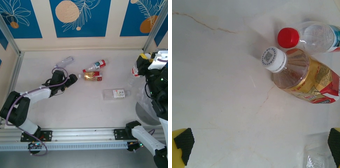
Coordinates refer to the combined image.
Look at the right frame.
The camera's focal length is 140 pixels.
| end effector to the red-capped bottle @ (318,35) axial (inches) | 7.0 |
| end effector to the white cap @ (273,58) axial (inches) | 3.8 |
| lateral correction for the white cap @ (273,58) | right |
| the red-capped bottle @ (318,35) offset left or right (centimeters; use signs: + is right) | 10.2 |
